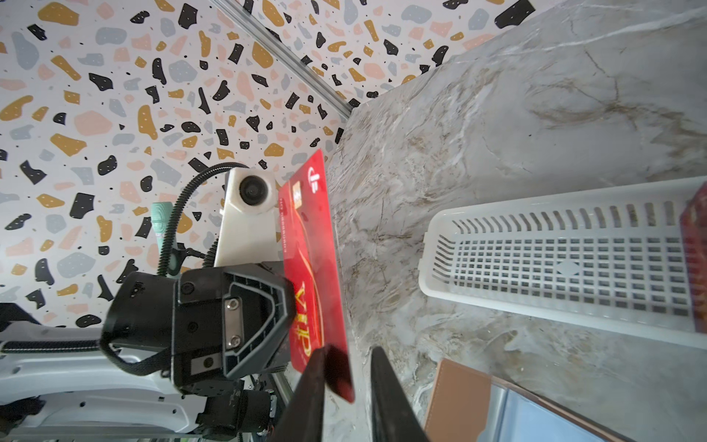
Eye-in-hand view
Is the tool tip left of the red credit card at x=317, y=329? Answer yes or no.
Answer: No.
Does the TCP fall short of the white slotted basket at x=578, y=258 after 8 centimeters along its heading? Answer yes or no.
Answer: Yes.
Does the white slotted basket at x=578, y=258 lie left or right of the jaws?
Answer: Right.
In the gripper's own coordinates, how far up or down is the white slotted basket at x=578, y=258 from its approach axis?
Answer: 1.8 inches down.
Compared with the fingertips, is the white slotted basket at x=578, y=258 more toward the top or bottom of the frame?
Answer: Top.
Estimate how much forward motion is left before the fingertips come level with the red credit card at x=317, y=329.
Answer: ~0.4 inches.
